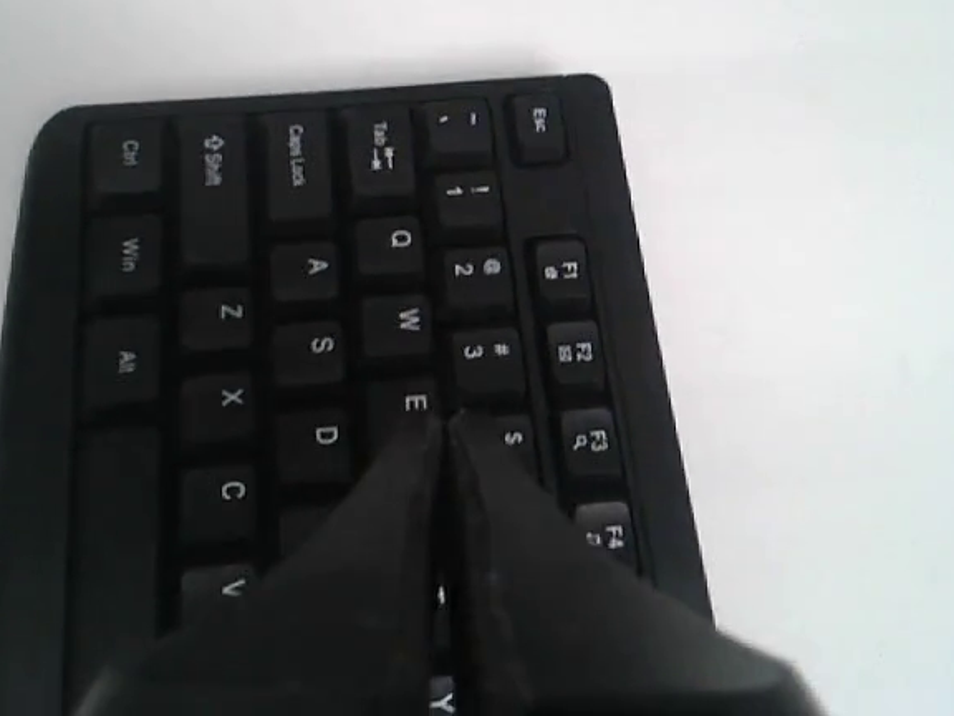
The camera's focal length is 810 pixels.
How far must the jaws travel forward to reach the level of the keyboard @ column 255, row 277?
7.0 centimeters
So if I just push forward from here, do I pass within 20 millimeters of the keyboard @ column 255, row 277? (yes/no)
No
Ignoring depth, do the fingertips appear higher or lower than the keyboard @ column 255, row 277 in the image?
Lower
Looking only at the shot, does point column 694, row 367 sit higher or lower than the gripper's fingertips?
Higher
